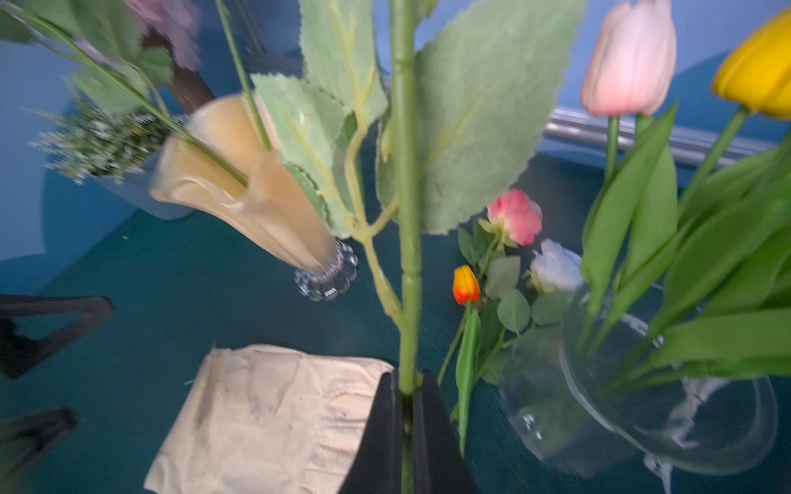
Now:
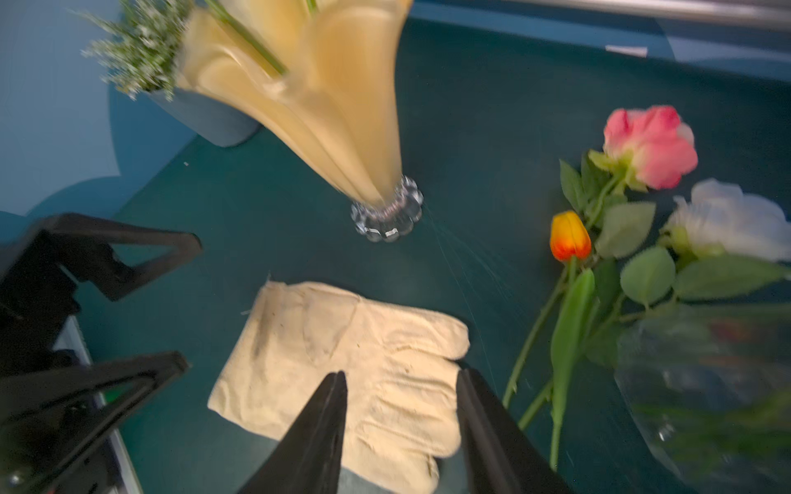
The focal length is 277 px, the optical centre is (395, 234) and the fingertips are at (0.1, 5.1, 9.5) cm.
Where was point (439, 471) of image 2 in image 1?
out of view
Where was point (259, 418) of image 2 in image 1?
[201, 489]
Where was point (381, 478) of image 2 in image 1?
out of view
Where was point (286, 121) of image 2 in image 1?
[241, 220]
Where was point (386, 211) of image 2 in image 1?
[325, 274]
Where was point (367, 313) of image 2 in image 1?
[309, 367]
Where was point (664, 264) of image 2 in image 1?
[521, 302]
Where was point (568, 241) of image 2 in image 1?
[463, 289]
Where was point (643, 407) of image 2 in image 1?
[517, 408]
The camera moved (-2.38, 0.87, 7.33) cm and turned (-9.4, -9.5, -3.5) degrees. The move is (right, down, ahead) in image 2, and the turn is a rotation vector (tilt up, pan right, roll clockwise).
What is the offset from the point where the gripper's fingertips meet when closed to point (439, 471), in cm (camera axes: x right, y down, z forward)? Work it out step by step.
Same point in image 1: out of view, so can't triangulate
Depth ≈ 23.3 cm
Right of the camera ≈ 3.7 cm
Down from the camera ≈ 18.7 cm
From the fingertips = (right, down, depth) − fingertips = (3.7, 18.7, 23.3) − (0.1, 5.1, 9.5) = (3.6, 13.6, 13.8) cm
Would the fingertips close on that exact spot? no
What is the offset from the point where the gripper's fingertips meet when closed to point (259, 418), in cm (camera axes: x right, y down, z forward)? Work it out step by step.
Same point in image 1: (201, 489)
Lens distortion: small, but non-square pixels can throw off triangulation
Depth ≈ 27.8 cm
Right of the camera ≈ -13.7 cm
Down from the camera ≈ 17.4 cm
From the fingertips = (right, down, depth) − fingertips = (-13.7, 17.4, 27.8) − (0.1, 5.1, 9.5) = (-13.8, 12.3, 18.3) cm
Would the fingertips close on that exact spot? no
